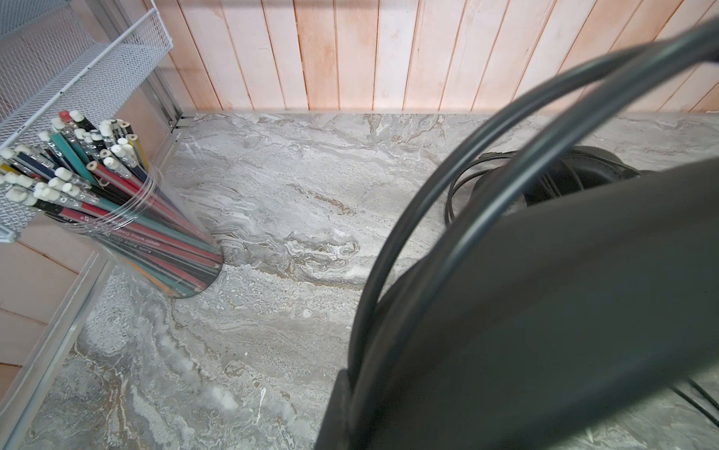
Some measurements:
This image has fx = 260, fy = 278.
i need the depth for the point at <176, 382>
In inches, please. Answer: I'd estimate 10.7in.
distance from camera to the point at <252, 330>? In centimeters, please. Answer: It's about 30.1cm away.
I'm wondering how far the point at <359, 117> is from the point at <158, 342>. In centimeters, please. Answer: Around 45.7cm, point to point.
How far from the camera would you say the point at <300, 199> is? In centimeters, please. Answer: Around 40.7cm.
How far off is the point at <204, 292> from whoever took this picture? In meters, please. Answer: 0.325m, roughly.
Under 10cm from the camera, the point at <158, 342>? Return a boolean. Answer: False
